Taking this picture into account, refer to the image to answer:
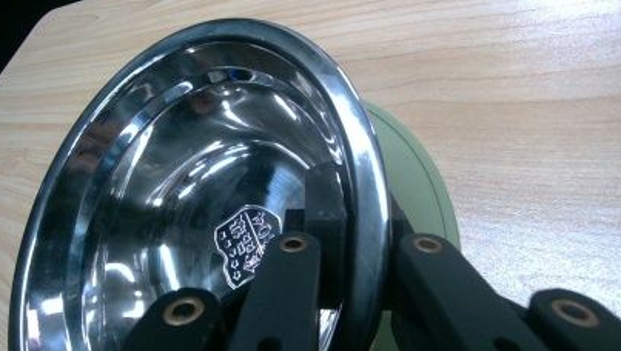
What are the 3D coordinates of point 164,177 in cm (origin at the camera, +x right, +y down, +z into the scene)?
(-7.5, 0.1, 17.1)

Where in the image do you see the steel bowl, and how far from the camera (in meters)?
(193,202), 0.169 meters

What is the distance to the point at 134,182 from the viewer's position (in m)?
0.170

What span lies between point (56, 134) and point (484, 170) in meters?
0.304

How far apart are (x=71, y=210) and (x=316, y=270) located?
148 millimetres

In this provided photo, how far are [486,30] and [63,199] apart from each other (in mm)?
203

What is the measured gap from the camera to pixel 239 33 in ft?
0.369

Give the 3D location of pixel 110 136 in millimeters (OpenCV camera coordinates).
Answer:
(-98, -19, 164)

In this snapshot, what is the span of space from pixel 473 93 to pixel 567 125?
1.31 inches

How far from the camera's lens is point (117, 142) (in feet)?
0.544

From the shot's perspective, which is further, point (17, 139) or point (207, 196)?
point (17, 139)

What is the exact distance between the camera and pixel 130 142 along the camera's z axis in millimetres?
167

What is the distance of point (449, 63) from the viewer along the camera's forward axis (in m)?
0.140

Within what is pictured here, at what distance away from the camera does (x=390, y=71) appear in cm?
15.1

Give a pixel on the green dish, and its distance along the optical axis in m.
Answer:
(416,179), 0.123 m

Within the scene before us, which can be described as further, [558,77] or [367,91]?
[367,91]

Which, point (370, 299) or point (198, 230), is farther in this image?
point (198, 230)

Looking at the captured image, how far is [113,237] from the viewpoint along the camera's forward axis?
0.165m

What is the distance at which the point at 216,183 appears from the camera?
0.546ft
